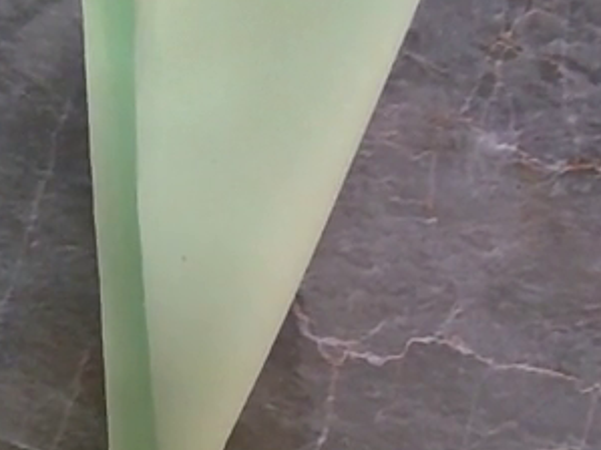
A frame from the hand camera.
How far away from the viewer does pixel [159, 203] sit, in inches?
3.3in
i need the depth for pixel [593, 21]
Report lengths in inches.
4.1in
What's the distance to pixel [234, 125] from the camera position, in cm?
8.5cm
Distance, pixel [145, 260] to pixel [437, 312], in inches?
1.5in
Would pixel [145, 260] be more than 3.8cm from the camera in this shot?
yep
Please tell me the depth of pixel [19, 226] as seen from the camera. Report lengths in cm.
9.0cm
